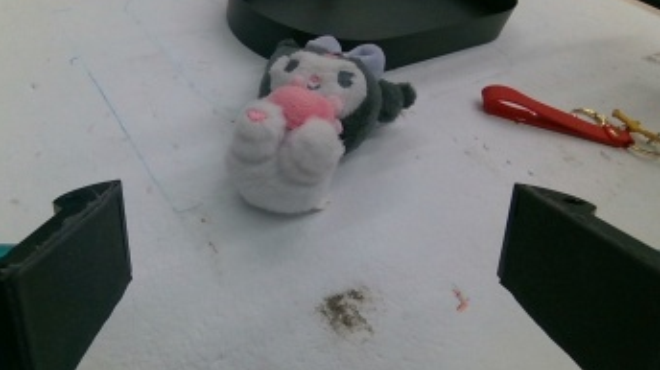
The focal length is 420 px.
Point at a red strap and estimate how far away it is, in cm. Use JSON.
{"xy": [507, 104], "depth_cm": 29.3}
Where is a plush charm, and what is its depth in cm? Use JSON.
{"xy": [327, 98], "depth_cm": 19.4}
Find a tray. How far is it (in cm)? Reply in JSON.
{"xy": [405, 0], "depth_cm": 42.1}
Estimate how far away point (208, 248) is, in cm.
18.9
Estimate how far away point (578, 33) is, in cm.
43.8
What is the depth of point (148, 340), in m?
0.16
